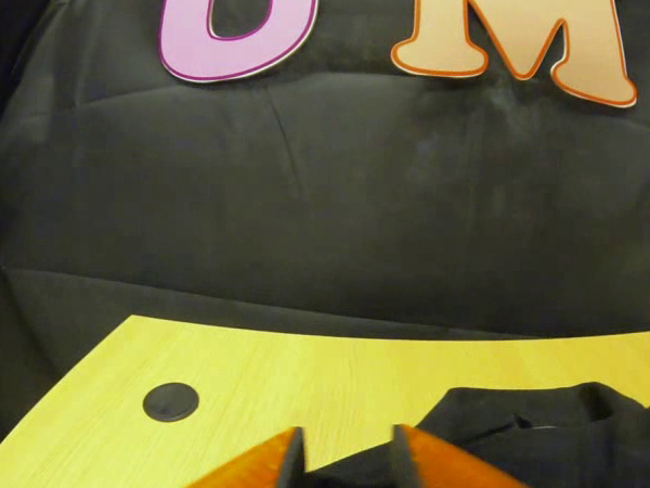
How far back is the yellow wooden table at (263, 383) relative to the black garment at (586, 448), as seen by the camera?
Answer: 12.0 cm
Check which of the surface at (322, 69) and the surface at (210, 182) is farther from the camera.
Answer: the surface at (210, 182)
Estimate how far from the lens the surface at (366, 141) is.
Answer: 35.8 cm
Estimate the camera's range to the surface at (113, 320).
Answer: 48.1 cm
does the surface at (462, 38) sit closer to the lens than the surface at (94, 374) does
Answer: nope
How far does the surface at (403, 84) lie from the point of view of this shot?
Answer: 33.0 cm
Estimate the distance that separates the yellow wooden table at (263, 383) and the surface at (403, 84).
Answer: 36.5 cm
